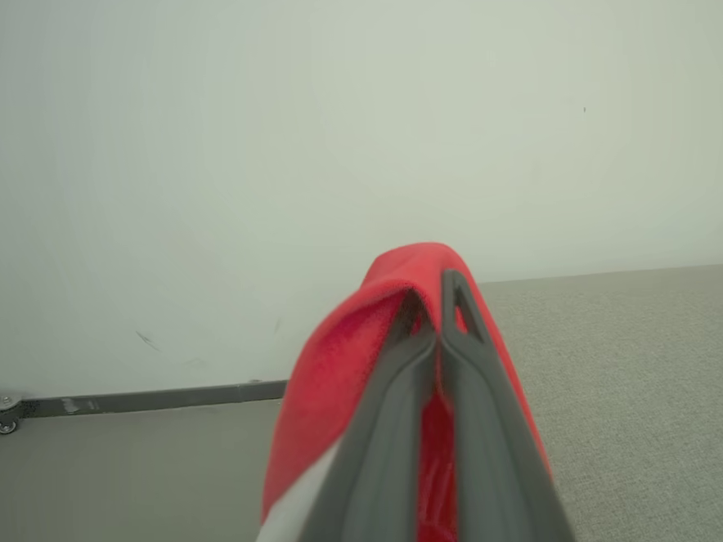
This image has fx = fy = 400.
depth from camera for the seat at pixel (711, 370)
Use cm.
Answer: Its depth is about 34 cm.
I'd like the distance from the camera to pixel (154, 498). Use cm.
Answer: It's 74 cm away.
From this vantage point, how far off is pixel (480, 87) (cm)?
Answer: 68 cm or so.
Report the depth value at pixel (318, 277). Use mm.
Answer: That's 836 mm.
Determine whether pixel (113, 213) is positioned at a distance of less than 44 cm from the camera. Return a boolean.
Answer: false
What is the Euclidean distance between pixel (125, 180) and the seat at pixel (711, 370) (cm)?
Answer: My estimate is 90 cm.
